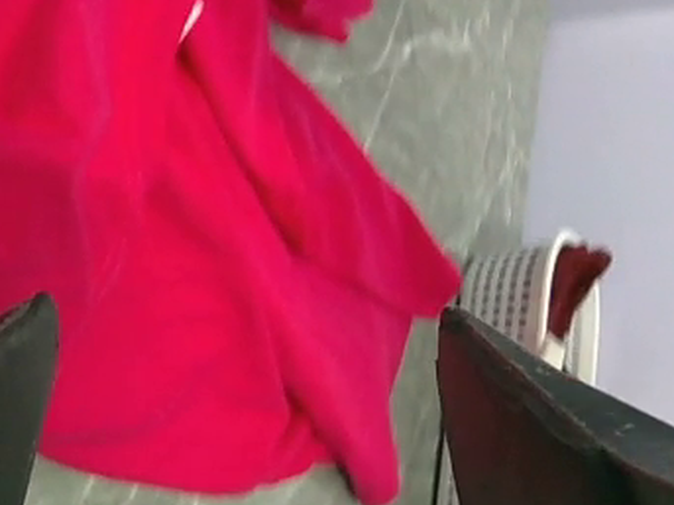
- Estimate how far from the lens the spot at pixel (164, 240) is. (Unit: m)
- 0.359 m
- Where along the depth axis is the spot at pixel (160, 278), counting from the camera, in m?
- 0.358 m
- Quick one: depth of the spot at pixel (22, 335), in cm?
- 12.5 cm
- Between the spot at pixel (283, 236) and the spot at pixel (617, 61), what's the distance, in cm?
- 66.7 cm
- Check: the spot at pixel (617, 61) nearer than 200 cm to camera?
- Yes
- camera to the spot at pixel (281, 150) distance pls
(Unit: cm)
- 42.2 cm
